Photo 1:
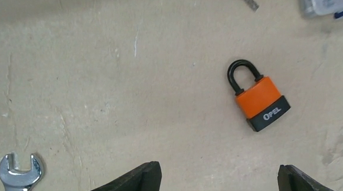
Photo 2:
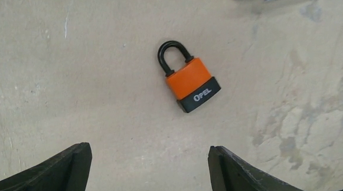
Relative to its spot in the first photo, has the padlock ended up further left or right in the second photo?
Left.
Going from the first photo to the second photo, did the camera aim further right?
Yes.
